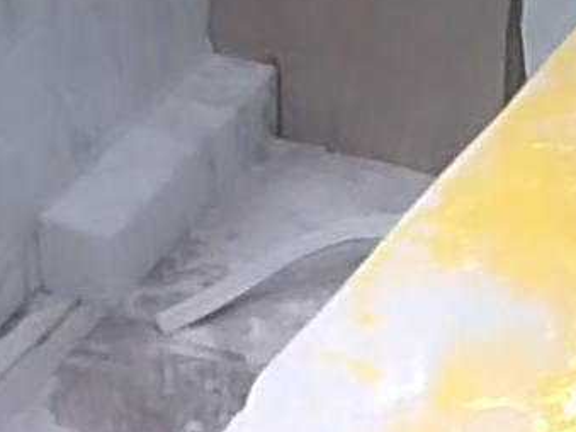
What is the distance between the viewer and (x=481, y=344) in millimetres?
692

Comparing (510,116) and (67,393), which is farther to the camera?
(67,393)

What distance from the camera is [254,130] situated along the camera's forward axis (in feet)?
5.67

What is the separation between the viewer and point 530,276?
74.5cm

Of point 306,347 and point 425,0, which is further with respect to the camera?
point 425,0

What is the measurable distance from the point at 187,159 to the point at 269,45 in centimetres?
22.4

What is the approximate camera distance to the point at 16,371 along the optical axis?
1.49 m

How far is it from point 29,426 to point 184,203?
355mm

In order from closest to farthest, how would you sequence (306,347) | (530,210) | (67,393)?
(306,347) < (530,210) < (67,393)

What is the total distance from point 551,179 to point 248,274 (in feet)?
2.68

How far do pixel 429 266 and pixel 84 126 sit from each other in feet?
3.08

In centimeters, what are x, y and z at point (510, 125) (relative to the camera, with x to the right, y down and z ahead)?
(14.8, -6.1, 85.4)

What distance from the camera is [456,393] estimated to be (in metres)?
0.67

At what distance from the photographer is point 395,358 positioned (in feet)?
2.25

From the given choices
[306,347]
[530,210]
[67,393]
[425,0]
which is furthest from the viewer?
[425,0]

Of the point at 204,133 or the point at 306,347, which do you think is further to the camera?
the point at 204,133

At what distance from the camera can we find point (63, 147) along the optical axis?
1.57m

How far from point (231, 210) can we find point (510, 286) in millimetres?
975

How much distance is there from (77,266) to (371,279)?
880mm

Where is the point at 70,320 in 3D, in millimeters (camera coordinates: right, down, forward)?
(-255, 123, 1534)

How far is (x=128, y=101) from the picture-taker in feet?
5.49

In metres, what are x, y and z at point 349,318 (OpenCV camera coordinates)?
(0.034, 0.056, 0.707)

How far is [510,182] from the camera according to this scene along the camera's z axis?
81.2 centimetres
